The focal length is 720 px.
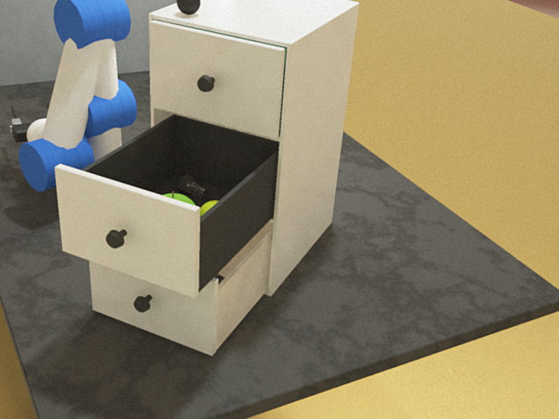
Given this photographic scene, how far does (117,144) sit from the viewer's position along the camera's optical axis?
61.65 inches

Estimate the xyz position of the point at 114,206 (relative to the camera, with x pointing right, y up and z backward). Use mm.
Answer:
(-235, 4, -1032)

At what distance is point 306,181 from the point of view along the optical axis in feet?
4.394

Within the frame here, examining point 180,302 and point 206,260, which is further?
point 180,302

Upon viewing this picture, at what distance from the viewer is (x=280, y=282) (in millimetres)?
1363

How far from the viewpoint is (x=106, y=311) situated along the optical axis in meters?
1.237

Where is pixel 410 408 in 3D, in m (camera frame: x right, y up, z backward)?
(0.382, -0.581, -2.102)

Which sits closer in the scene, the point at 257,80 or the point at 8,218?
the point at 257,80

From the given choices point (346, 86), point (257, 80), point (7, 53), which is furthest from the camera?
point (7, 53)

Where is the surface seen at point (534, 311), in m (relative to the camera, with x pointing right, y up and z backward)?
(0.480, -0.191, -1.359)

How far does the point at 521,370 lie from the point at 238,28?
5.302 feet

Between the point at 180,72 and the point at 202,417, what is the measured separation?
0.549 metres

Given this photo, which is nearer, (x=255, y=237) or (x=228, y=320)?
(x=228, y=320)

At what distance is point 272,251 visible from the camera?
1284mm

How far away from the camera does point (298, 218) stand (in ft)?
4.458

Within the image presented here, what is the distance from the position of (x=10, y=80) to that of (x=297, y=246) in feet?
3.896

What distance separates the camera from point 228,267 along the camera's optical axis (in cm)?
138.8

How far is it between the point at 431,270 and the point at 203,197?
0.491 meters

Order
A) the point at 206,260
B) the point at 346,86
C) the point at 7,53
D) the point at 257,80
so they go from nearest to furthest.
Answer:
1. the point at 206,260
2. the point at 257,80
3. the point at 346,86
4. the point at 7,53

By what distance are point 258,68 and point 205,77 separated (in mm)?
88

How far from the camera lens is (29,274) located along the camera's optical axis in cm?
133.7

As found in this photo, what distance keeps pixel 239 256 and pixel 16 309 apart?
42.2 cm
